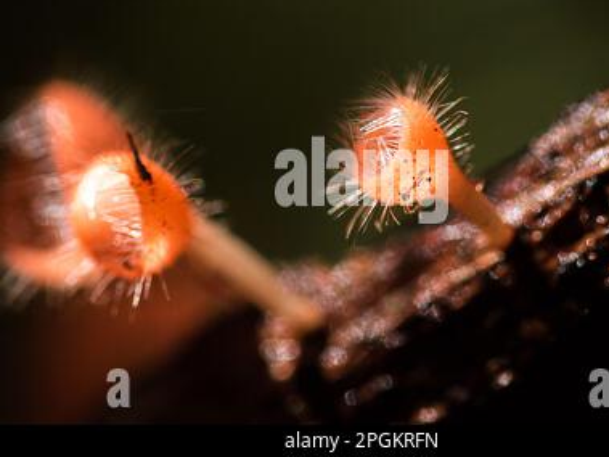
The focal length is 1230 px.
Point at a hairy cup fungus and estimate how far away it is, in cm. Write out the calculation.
Pixel: (413, 158)
Endpoints: (363, 100), (494, 247)
Size in the image = sqrt((494 - 363)^2 + (247 - 100)^2) = 197 px
True size ≈ 1.9 cm
Distance from the camera = focal length * true size / size in the image = 1230 * 1.9 / 197 = 11.9 cm
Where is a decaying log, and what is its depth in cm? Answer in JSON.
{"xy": [550, 272], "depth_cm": 12.3}
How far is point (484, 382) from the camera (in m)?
0.126
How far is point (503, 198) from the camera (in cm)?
13.1
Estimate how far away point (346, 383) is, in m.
0.136
